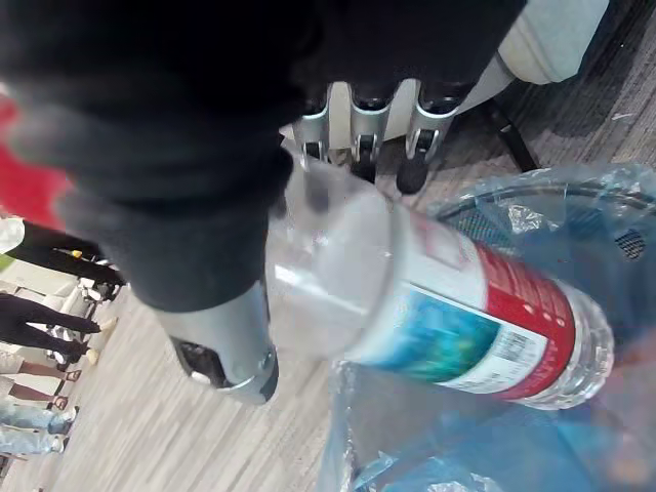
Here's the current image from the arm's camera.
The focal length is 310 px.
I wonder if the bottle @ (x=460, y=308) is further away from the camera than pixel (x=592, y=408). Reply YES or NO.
NO
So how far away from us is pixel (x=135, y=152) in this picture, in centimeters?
Its depth is about 4.3 cm.
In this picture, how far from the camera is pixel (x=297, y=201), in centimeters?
The depth is 8.0 cm.
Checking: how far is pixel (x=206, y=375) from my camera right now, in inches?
About 2.9 in.
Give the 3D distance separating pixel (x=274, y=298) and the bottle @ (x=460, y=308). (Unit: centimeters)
It's about 5.3 cm.
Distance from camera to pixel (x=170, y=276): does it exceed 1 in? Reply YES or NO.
YES
